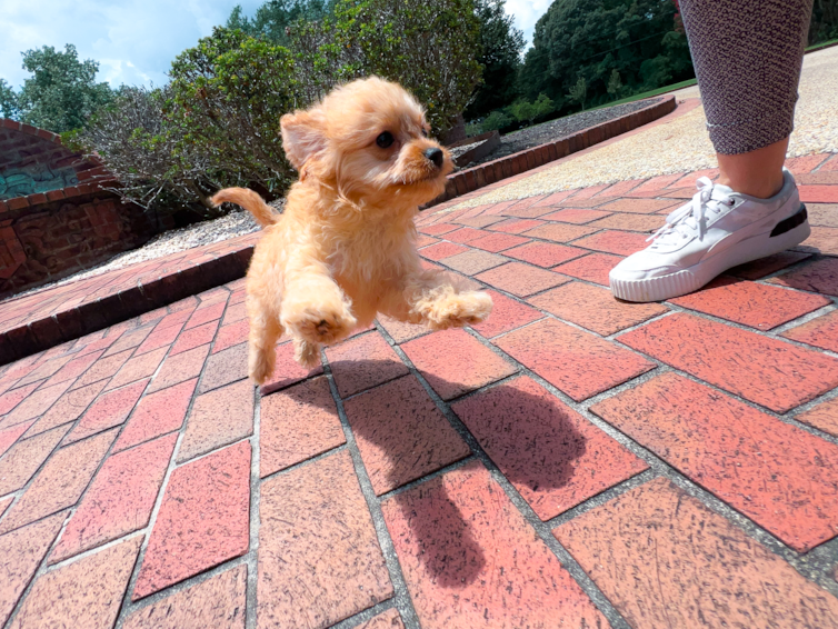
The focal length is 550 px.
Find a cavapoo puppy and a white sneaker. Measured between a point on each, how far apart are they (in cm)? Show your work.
Cavapoo puppy: at (349, 228), depth ≈ 50.7 cm
White sneaker: at (710, 241), depth ≈ 53.7 cm
Difference across the image ≈ 35.5 cm
Depth difference = 53.7 − 50.7 = 3.0 cm
Straight-line distance = √(difference across the image² + depth difference²) = √(35.5² + 3.0²) = 35.6 cm
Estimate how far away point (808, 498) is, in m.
0.359
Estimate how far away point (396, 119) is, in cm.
51.0
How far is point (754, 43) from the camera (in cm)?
49.3
